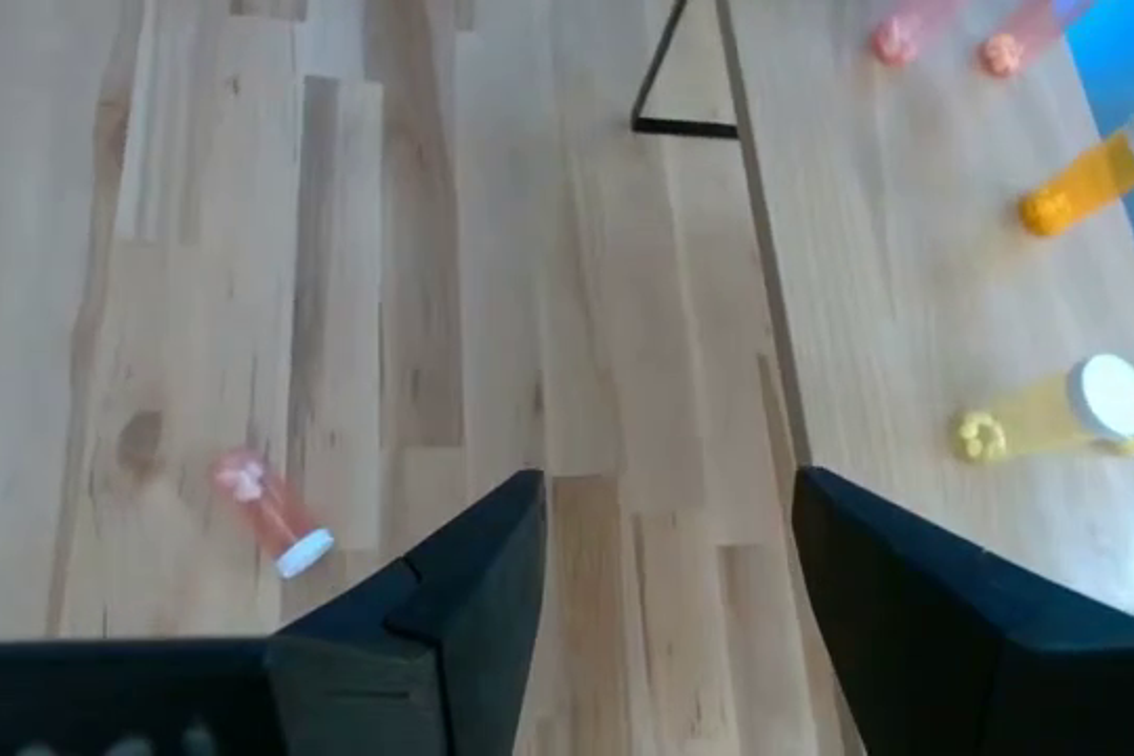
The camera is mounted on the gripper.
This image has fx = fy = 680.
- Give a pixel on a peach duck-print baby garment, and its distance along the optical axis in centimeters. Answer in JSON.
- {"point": null, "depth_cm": null}
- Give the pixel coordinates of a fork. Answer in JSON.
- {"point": null}
- Where in the image can you see a pink bottle? Answer in JSON.
- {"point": [274, 515]}
